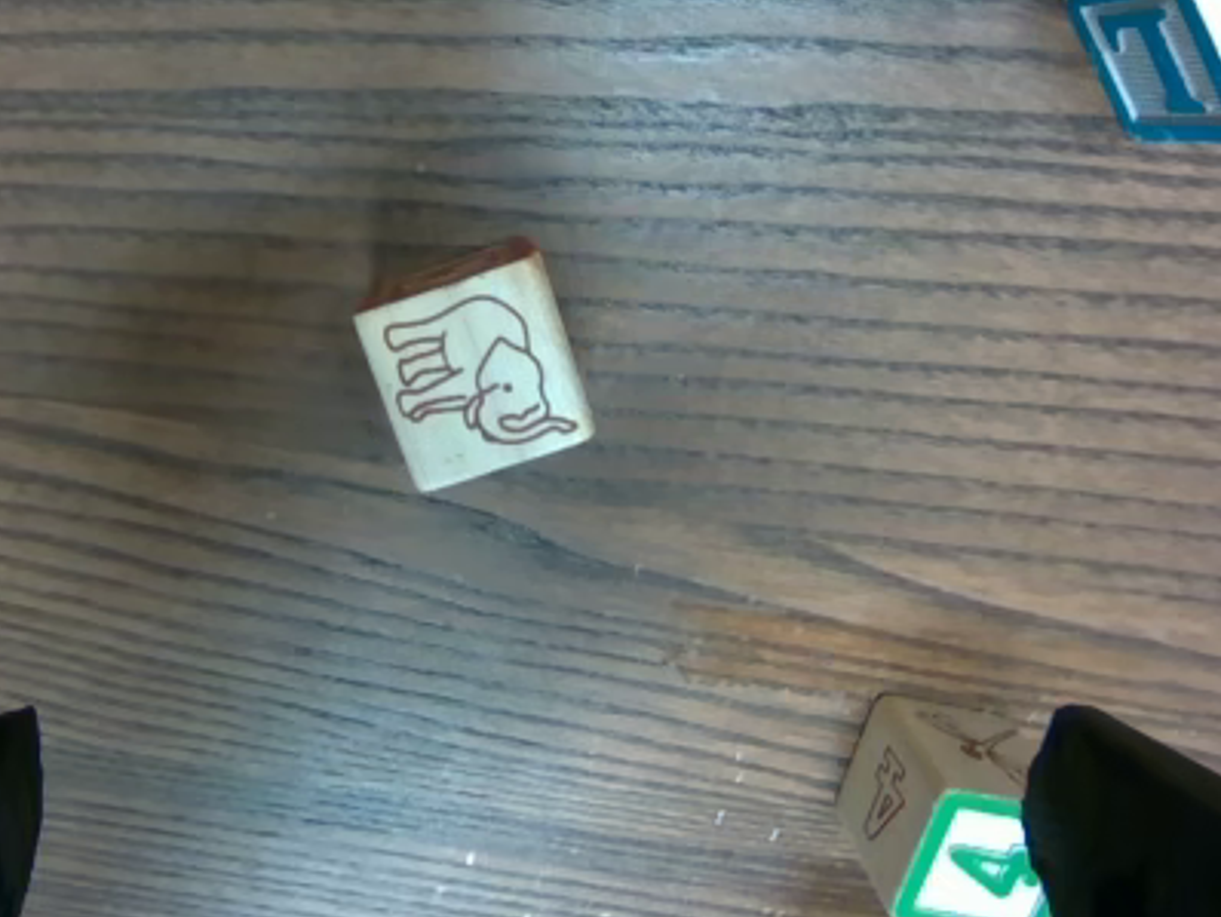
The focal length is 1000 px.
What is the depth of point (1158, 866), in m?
0.075
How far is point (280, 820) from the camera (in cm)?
20.8
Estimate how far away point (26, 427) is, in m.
0.184
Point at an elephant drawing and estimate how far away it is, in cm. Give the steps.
Pixel: (467, 378)
Opposite edges: (459, 301), (492, 441)
Size in the image = √((492 − 459)² + (441 − 301)²) = 144 px
Actual size ≈ 2.2 cm
Distance from the camera = focal length × actual size ÷ size in the image = 1000 × 2.2 ÷ 144 = 15.3 cm
